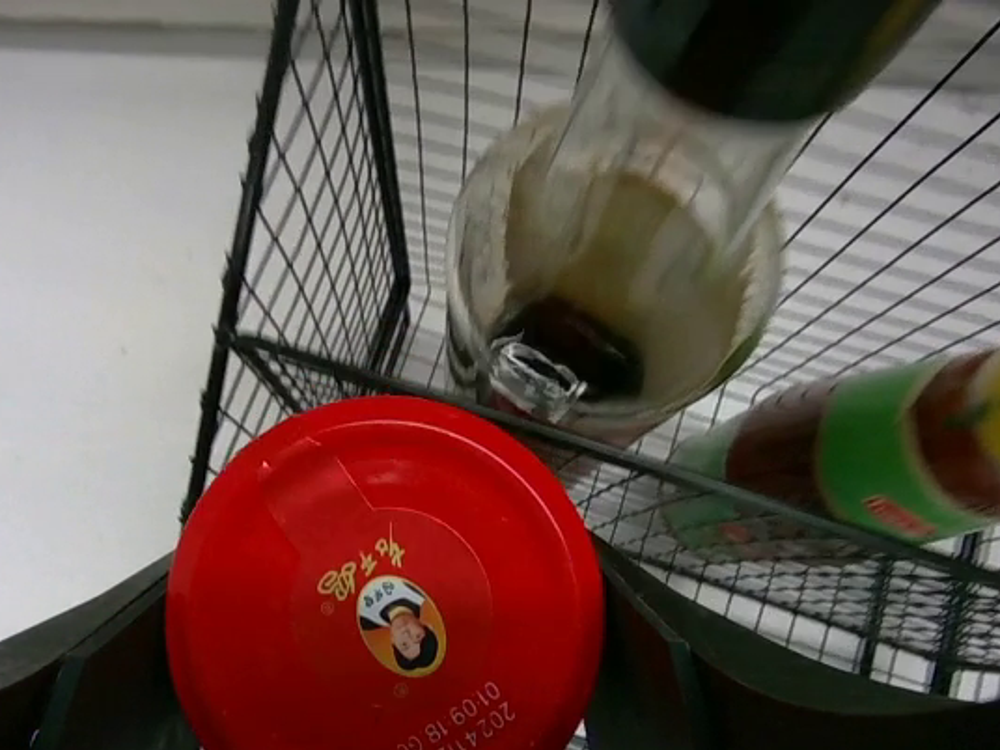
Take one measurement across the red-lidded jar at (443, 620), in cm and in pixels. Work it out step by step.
Physical size ≈ 6.3 cm
Edges: (168, 620), (603, 620)
Apparent size = 603 - 168 = 435 px
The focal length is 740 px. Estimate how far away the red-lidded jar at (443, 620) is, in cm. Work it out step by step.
Distance from the camera = focal length * physical size / apparent size = 740 * 6.3 / 435 = 10.7 cm
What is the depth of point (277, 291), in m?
0.356
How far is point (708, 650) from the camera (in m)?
0.085
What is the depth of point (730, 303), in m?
0.129
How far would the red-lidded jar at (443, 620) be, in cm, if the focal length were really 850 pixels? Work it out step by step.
Distance from the camera = focal length * physical size / apparent size = 850 * 6.3 / 435 = 12.3 cm
